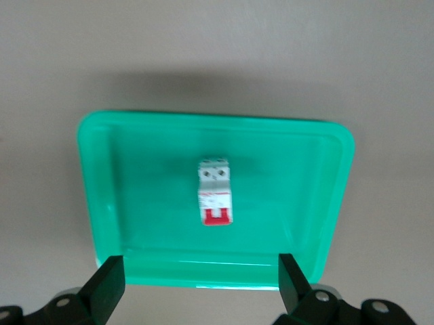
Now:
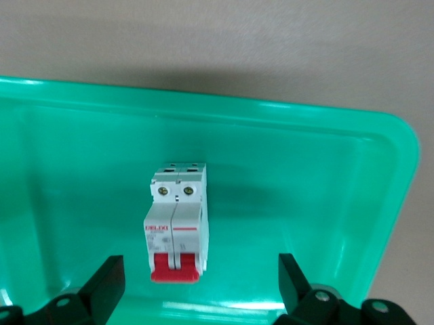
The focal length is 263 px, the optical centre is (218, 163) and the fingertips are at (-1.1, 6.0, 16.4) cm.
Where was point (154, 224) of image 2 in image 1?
[204, 191]
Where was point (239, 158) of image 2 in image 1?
[248, 152]
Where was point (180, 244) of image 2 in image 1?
[220, 202]
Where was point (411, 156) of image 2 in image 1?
[351, 147]
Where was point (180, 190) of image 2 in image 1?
[216, 172]
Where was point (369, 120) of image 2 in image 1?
[325, 127]
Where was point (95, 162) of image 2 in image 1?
[156, 159]
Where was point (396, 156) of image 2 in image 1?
[342, 147]
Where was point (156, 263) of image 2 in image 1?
[206, 214]
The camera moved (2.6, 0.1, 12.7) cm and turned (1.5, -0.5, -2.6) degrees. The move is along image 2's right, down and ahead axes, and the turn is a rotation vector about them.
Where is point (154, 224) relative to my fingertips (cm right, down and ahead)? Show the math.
Same point in image 1: (204, 191)
Lens distortion: small
With the camera's turn undone = (204, 191) rotated by (-1.5, 0.5, 2.6) degrees = (205, 197)
Disparity in x = 205 - 154 = 51 px
Pixels from centre = 205 - 218 = -13 px
Depth = (focal length * move right - pixels from centre * move ahead) / disparity = (263 * 2.6 - (-13) * 12.7) / 51 = (683.8 - (-165.1)) / 51 = 848.9 / 51 = 16.6 cm
Right of the camera = (x - centre x) * depth / focal length = (154 - 218) * 16.6 / 263 = -4.0 cm
Down from the camera = (y - centre y) * depth / focal length = (224 - 163) * 16.6 / 263 = 3.9 cm
From the fingertips = (right, down, depth) - fingertips = (-4.0, 3.9, 16.6) - (-1.1, 6.0, 16.4) = (-2.9, -2.1, 0.2) cm
Is that point where the fingertips would close? no
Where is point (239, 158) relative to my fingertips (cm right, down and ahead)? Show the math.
Same point in image 1: (248, 152)
Lens distortion: small
With the camera's turn undone = (248, 152) rotated by (-1.5, 0.5, 2.6) degrees = (251, 160)
Disparity in x = 251 - 239 = 12 px
Pixels from centre = 251 - 218 = 33 px
Depth = (focal length * move right - pixels from centre * move ahead) / disparity = (263 * 2.6 - 33 * 12.7) / 12 = (683.8 - 419.1) / 12 = 264.7 / 12 = 22.1 cm
Right of the camera = (x - centre x) * depth / focal length = (239 - 218) * 22.1 / 263 = 1.8 cm
Down from the camera = (y - centre y) * depth / focal length = (158 - 163) * 22.1 / 263 = -0.4 cm
From the fingertips = (right, down, depth) - fingertips = (1.8, -0.4, 22.1) - (-1.1, 6.0, 16.4) = (2.9, -6.4, 5.7) cm
Is that point where the fingertips would close? no
